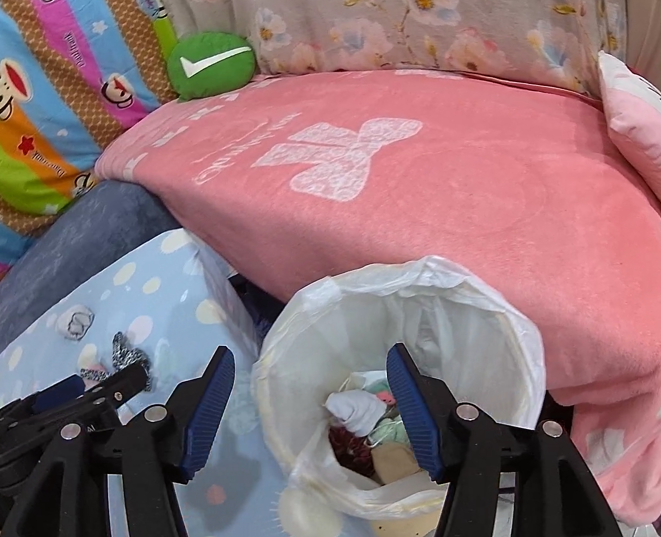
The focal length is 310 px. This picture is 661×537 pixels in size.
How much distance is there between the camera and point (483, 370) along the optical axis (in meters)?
0.302

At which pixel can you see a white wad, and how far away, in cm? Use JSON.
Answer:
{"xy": [356, 407], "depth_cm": 36.7}

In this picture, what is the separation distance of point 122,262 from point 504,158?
658 mm

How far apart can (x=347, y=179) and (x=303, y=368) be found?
0.821 ft

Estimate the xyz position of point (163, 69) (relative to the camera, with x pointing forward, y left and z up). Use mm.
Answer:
(904, 642, 795)

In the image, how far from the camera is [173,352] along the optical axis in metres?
0.318

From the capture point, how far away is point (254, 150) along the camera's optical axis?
0.536 m

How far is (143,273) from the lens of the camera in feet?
1.403

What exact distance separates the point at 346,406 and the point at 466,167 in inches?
14.35

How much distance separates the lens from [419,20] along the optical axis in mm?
610

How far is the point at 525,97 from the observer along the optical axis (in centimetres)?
53.5

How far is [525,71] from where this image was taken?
1.837 ft

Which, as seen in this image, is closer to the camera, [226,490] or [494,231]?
[226,490]

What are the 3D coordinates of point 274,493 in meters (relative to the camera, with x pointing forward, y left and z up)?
(0.204, 0.043, -0.186)

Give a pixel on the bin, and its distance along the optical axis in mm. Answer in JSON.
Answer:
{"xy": [499, 320], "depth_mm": 264}

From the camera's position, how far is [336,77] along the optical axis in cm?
81.4

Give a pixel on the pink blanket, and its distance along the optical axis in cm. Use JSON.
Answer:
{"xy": [434, 220], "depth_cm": 33.6}

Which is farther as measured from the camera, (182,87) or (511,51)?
(182,87)

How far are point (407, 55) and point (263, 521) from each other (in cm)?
102.9

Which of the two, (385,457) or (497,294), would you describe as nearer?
(497,294)
